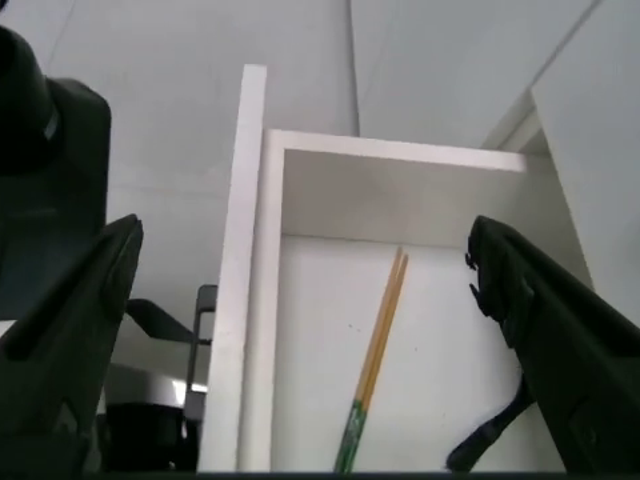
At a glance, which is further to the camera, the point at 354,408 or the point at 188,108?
the point at 188,108

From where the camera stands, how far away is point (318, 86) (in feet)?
3.485

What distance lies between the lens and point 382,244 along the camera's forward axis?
1.513 feet

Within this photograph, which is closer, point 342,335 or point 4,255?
point 4,255

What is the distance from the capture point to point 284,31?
1157 mm

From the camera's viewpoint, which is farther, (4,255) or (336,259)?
(336,259)

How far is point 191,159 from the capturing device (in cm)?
95.6

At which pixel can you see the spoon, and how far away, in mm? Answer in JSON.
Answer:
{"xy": [495, 427], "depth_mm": 388}

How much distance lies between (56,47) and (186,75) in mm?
402

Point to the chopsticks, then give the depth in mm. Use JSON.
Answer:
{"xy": [374, 360], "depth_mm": 401}

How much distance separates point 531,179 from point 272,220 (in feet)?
0.737

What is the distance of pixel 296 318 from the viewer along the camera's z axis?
16.40 inches

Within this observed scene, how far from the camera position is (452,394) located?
398mm

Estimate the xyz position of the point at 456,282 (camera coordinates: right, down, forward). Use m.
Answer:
(0.134, 0.042, 0.449)

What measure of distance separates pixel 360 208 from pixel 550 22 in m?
0.202

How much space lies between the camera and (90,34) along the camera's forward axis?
3.777 feet

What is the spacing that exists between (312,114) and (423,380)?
755mm

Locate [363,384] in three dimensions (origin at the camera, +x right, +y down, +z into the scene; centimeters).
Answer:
(3.7, 12.8, 39.0)

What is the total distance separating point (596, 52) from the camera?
289 millimetres
